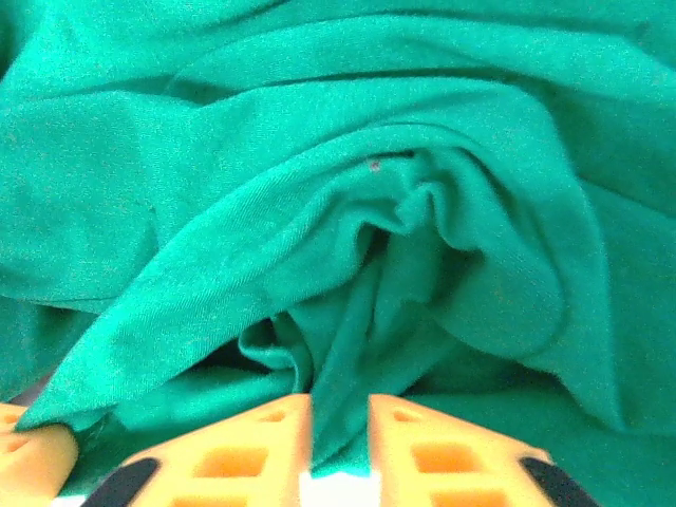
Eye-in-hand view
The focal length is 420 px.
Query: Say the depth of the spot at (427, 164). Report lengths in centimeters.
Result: 10.5
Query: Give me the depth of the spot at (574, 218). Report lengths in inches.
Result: 3.8
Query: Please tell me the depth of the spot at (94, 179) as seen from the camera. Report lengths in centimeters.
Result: 16.4
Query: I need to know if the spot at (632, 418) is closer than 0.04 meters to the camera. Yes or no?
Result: No.
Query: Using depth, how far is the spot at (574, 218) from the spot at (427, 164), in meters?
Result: 0.037
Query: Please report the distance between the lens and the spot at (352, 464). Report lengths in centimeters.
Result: 12.5
